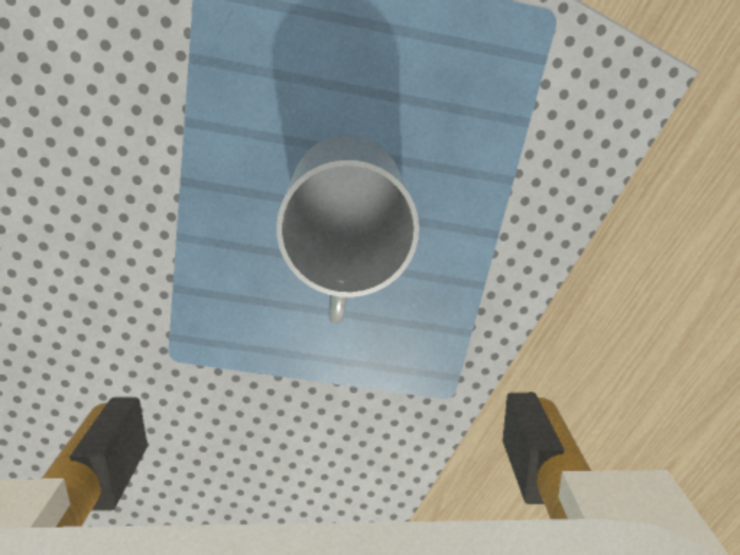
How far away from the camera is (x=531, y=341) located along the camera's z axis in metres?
1.37

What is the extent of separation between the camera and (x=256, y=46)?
395 millimetres

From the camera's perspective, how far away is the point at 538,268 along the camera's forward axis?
464 mm

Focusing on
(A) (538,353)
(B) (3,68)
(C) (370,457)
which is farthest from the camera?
(A) (538,353)

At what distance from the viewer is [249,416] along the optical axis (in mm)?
503

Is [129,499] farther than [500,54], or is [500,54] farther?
[129,499]

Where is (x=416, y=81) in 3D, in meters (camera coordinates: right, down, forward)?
(0.033, -0.137, 0.408)

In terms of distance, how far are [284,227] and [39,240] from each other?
0.716 ft

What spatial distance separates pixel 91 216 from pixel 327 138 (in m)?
0.19

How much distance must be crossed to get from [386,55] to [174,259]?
0.719 ft

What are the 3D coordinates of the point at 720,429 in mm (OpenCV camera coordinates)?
(896, 390, 1487)

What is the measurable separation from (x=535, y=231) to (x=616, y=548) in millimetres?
391

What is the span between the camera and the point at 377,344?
482mm

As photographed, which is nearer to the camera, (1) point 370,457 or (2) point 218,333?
(2) point 218,333

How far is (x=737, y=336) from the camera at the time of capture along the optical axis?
1389 millimetres

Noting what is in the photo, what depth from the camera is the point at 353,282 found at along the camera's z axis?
0.37m

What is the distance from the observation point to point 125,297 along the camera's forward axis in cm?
45.8

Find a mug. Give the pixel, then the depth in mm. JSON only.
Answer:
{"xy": [347, 220], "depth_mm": 438}
